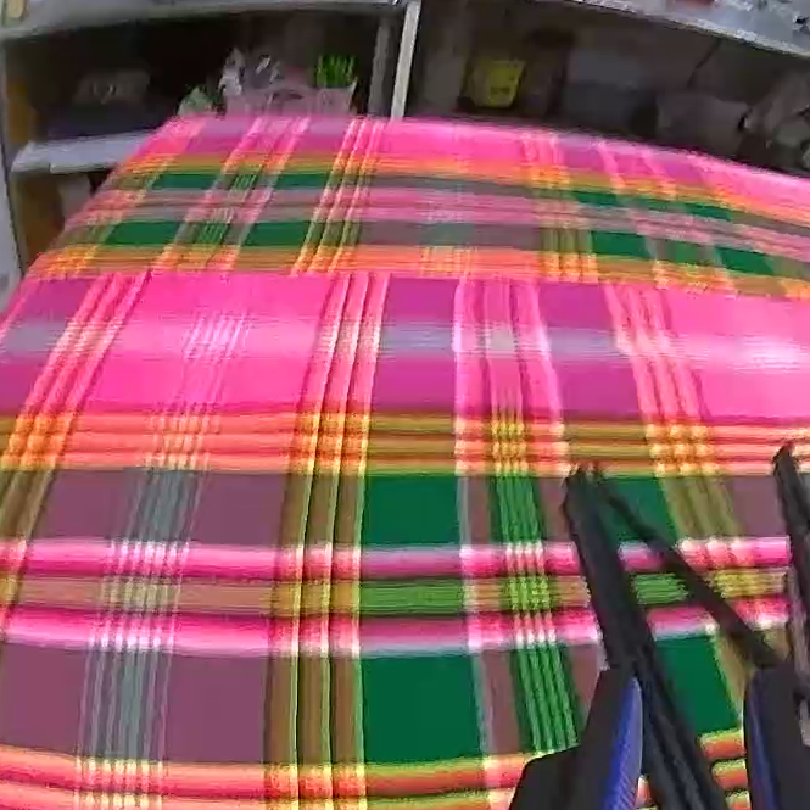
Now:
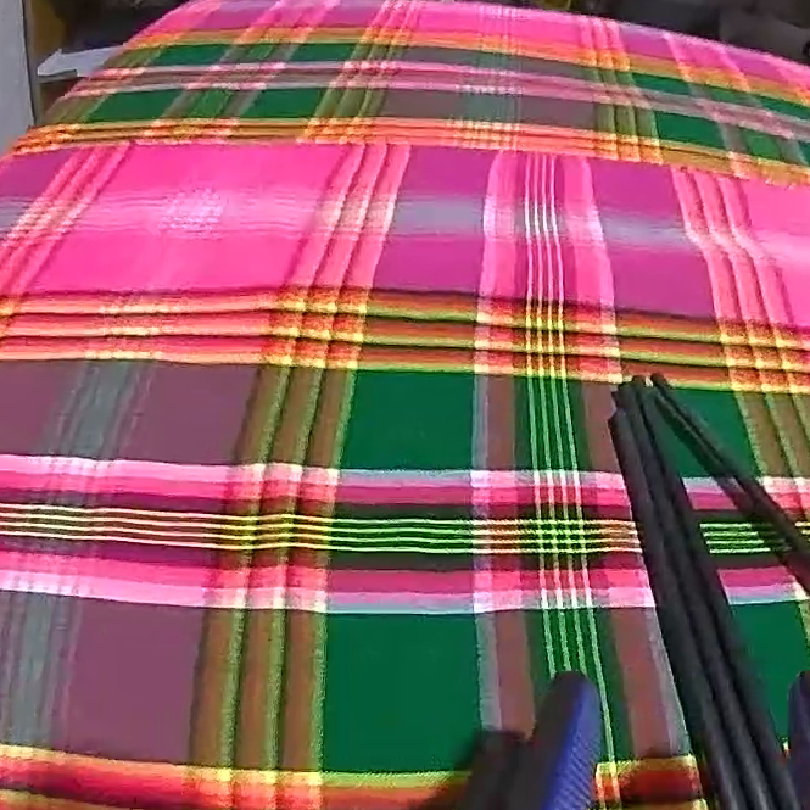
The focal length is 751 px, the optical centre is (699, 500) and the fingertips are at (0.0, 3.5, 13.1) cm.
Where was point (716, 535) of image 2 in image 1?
[645, 588]
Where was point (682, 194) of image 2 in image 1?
[614, 308]
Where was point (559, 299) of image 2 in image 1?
[518, 407]
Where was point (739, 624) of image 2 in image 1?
[666, 656]
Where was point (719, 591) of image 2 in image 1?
[649, 632]
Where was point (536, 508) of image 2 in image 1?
[509, 573]
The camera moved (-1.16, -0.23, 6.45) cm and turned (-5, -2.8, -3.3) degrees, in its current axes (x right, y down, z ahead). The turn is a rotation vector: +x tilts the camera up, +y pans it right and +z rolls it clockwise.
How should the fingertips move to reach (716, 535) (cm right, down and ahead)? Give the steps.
Match in image 1: (645, 588)
Lens distortion: small
Without the rotation = (645, 588) rotated by (5, 2.8, 3.3) degrees = (679, 520)
Disparity in x = 679 − 716 = -37 px
Pixels from centre = 679 − 699 = -20 px
Depth = (focal length × move right − pixels from centre × move ahead) ÷ disparity = (751 × (-1.16) − (-20) × 6.45) ÷ (-37) = (-871.16 − (-129)) ÷ (-37) = -742.16 ÷ (-37) = 20.1 cm
Right of the camera = (x − centre x) × depth ÷ focal length = (716 − 699) × 20.1 ÷ 751 = 0.5 cm
Down from the camera = (y − centre y) × depth ÷ focal length = (535 − 500) × 20.1 ÷ 751 = 0.9 cm
From the fingertips = (right, down, depth) − fingertips = (0.5, 0.9, 20.1) − (0.0, 3.5, 13.1) = (0.5, -2.6, 7.0) cm
Between the fingers? no
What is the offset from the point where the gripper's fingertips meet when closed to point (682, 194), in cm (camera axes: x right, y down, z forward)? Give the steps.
Match in image 1: (614, 308)
Lens distortion: too large to triangulate
Estimated depth ≈ 29.9 cm
Right of the camera ≈ -0.7 cm
Down from the camera ≈ -12.9 cm
From the fingertips = (right, down, depth) − fingertips = (-0.7, -12.9, 29.9) − (0.0, 3.5, 13.1) = (-0.7, -16.4, 16.8) cm
Between the fingers? no
